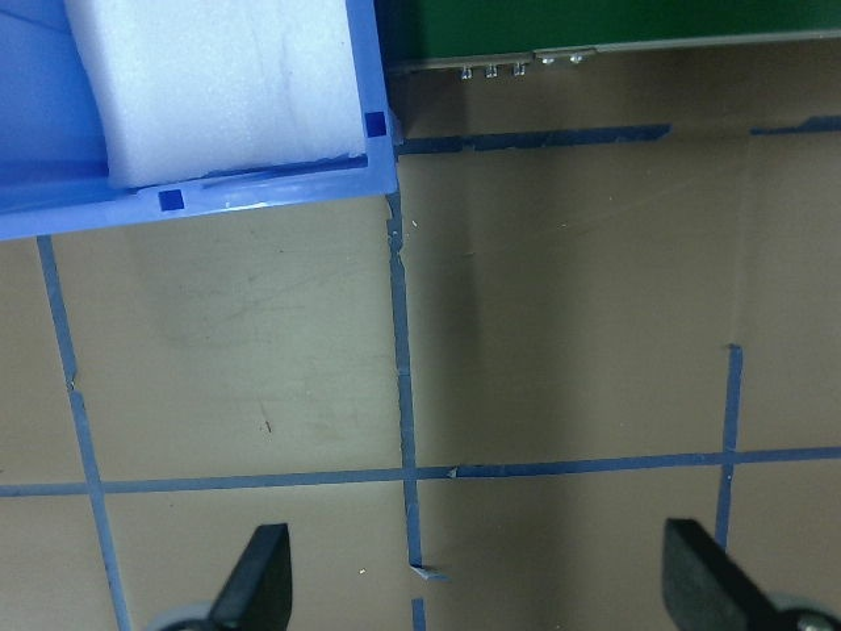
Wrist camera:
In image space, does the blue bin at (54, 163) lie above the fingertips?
yes
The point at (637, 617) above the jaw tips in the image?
no
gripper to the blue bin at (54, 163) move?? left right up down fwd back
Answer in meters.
0.22 m left / 0.12 m up / 0.19 m forward
